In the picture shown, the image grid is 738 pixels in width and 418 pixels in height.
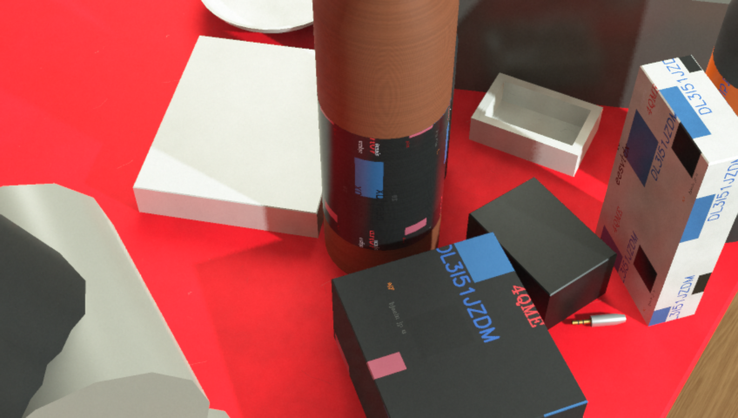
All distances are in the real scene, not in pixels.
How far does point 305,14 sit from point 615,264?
14.89 inches

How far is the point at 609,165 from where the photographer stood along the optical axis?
846 millimetres

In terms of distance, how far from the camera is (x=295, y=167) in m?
0.803

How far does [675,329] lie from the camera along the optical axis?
744 millimetres

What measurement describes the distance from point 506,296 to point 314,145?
22.2cm

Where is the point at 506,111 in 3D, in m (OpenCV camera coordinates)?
(0.117, -0.082, 0.881)

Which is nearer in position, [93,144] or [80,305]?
[80,305]

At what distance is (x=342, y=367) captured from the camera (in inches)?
28.50

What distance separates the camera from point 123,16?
3.164 ft

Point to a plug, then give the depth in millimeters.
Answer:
(601, 320), 740 millimeters

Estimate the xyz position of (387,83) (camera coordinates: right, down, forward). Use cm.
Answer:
(1.1, -7.5, 61.4)

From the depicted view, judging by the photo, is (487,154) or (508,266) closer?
(508,266)

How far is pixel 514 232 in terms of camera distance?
0.739 meters

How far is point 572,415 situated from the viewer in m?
0.634

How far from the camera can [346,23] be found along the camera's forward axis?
0.593m

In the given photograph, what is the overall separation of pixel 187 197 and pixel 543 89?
1.011 feet

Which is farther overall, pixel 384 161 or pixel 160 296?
pixel 160 296

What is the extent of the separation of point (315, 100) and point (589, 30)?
0.228m
